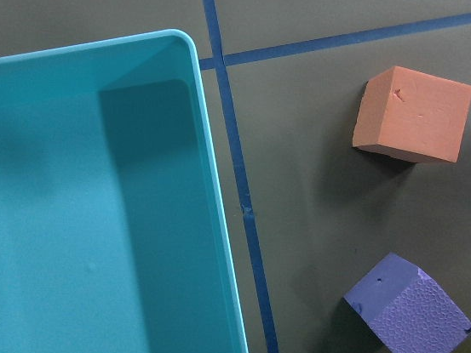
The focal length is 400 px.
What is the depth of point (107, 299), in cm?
34.9
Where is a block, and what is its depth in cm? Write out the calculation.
Pixel: (414, 111)
Opposite edges: (361, 103), (463, 128)
Apparent size = sqrt((463 - 361)^2 + (128 - 103)^2) = 105 px
Actual size ≈ 8.2 cm
Depth = focal length * actual size / apparent size = 400 * 8.2 / 105 = 31.2 cm
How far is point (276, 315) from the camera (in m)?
0.356
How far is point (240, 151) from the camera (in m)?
0.354
